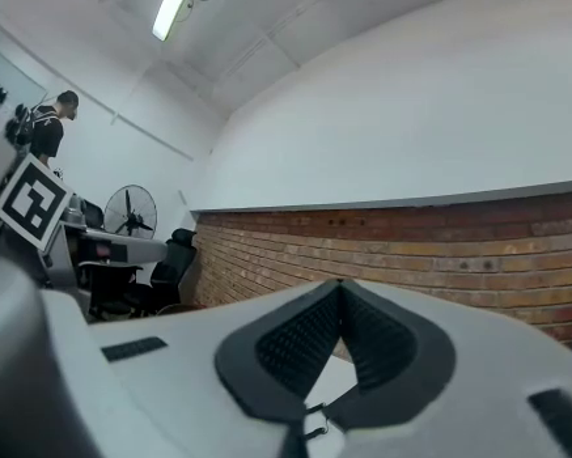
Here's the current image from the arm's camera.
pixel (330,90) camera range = 1.17 metres.
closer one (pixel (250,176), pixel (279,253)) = Pixel (279,253).
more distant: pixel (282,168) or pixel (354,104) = Pixel (282,168).
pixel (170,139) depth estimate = 2.75 metres.
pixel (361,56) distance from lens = 1.02 metres.
